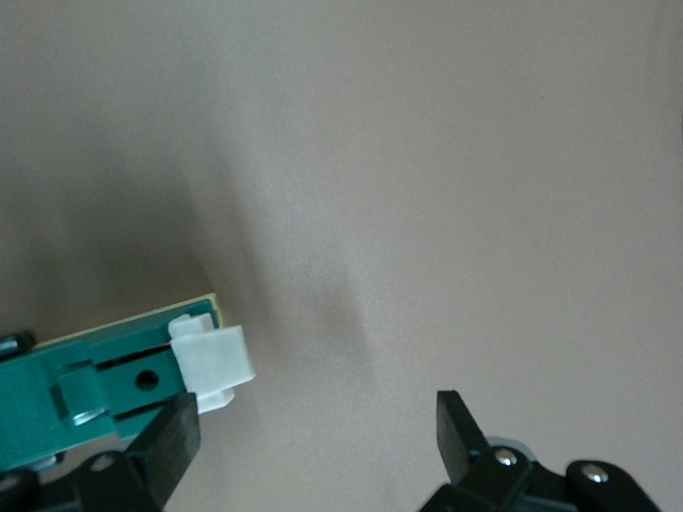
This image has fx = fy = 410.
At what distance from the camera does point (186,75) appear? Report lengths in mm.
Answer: ~207 mm
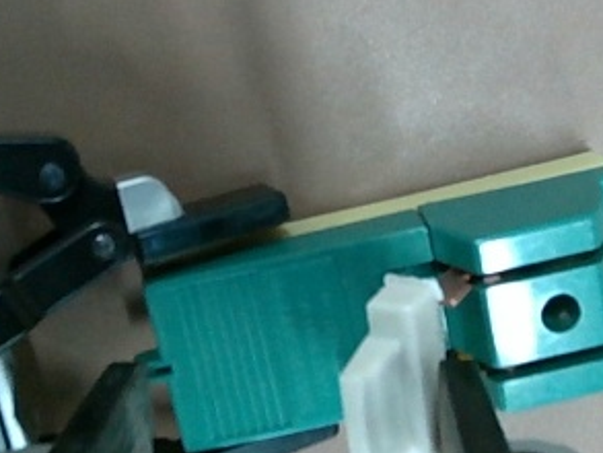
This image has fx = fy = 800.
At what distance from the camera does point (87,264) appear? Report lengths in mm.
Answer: ~177 mm
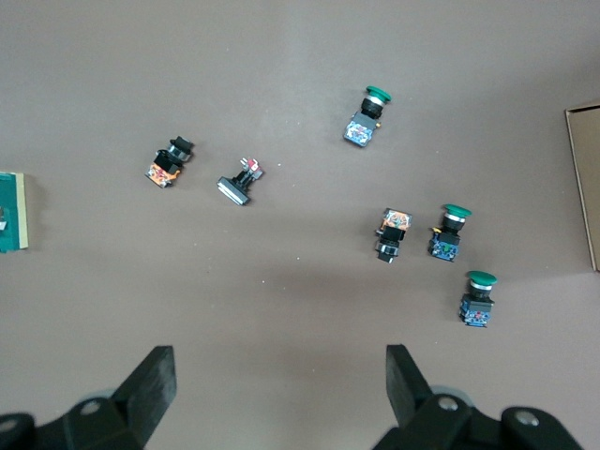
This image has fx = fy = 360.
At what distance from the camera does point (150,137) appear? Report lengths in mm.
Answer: ~546 mm
